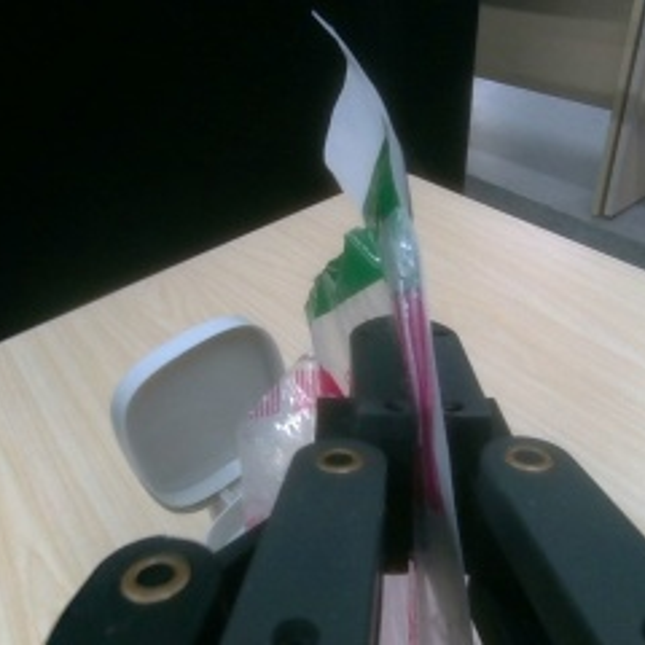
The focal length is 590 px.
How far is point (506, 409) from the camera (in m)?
0.417
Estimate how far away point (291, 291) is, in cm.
55.0
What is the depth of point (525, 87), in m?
1.820
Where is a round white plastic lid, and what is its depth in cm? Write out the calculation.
Position in the image: (186, 393)
Edge pixels: (130, 460), (277, 357)
Span in the image = √((277 - 130)² + (460 - 357)²) = 179 px
Real span ≈ 7.4 cm
Depth = focal length × real span / span in the image = 590 × 7.4 / 179 = 24.4 cm
